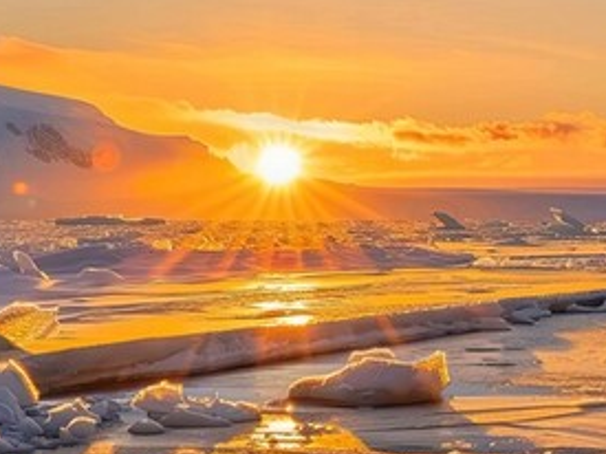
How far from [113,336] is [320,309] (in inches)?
179

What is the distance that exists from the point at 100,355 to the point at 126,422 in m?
2.10

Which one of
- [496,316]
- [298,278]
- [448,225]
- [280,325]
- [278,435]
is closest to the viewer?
[278,435]

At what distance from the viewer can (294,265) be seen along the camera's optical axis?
29349mm

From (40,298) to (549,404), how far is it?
996cm

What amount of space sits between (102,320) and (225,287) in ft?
24.3

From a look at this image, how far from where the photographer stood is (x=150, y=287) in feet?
67.0

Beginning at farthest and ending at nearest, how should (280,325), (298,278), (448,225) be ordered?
(448,225) > (298,278) > (280,325)

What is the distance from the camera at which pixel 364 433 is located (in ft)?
22.8

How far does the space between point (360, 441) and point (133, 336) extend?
173 inches

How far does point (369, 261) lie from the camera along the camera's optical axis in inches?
1223

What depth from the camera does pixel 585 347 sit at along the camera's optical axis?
38.4ft

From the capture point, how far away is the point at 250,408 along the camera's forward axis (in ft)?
24.7

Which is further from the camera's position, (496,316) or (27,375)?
(496,316)

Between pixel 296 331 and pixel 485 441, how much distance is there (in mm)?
4618

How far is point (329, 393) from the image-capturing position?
26.4 ft

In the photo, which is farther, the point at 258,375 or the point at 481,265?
the point at 481,265

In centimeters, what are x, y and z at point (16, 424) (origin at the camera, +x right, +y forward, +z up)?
(-111, 676, -77)

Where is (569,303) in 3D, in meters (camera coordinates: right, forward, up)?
(2.41, 16.37, -0.69)

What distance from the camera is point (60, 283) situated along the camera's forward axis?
70.5 feet

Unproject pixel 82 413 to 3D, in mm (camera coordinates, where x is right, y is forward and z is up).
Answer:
(-891, 7086, -756)

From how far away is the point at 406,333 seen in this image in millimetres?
12640
